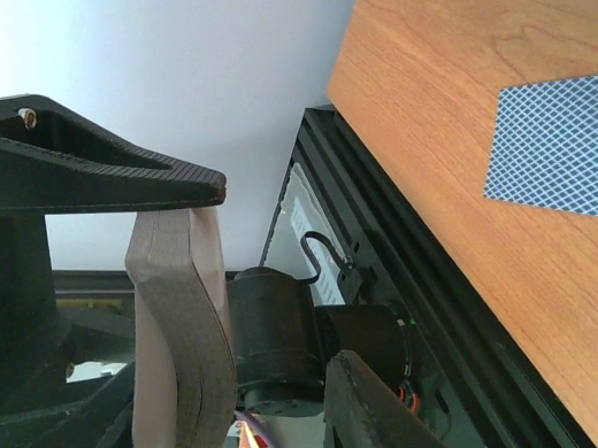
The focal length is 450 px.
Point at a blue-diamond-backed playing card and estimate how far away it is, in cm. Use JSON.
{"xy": [554, 145], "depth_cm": 21.8}
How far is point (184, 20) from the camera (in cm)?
45.2
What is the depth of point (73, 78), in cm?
47.1
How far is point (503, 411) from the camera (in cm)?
24.9
